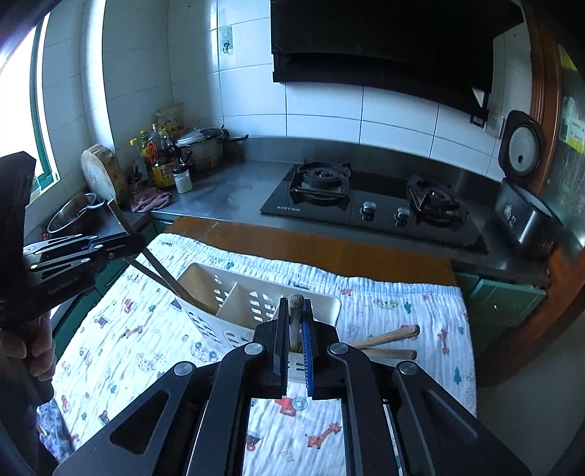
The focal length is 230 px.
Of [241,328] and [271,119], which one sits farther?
[271,119]

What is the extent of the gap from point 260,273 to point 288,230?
0.544ft

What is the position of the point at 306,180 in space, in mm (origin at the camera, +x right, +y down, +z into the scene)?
(54, -241, 762)

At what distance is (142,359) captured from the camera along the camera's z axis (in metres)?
0.300

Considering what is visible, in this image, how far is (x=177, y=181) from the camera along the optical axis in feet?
2.549

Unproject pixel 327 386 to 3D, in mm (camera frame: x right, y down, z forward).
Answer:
(12, 46, 65)

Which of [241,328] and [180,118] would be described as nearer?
[241,328]

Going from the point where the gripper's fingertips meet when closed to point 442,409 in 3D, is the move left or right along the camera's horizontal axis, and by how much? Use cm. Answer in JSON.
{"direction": "right", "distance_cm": 4.5}

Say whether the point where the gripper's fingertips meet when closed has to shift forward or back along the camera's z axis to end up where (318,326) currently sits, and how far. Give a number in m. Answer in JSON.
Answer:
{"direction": "back", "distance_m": 0.031}

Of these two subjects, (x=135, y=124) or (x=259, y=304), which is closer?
(x=259, y=304)

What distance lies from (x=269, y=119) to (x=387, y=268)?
0.844 meters

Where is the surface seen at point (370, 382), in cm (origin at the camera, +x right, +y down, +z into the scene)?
(2.5, 4.3, 6.0)

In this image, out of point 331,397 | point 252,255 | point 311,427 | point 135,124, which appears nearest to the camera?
point 331,397

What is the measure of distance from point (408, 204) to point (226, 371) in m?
0.807

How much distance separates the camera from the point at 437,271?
458 mm

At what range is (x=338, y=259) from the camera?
497 mm

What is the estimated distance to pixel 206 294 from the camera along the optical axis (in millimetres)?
307

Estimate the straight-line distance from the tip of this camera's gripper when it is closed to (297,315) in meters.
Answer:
0.017

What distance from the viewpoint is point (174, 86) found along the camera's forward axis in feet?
2.856

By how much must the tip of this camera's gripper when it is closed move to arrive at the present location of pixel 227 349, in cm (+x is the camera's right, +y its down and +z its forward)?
(-9.1, 10.4, 15.9)

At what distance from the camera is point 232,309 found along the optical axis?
0.907ft

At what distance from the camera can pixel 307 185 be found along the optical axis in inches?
30.03

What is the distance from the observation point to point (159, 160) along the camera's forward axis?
0.766 m

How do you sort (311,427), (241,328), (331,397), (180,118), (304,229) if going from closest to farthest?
(331,397), (241,328), (311,427), (304,229), (180,118)

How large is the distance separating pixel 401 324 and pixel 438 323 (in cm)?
8.2

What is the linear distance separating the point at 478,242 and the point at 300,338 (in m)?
0.756

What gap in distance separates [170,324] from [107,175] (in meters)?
0.654
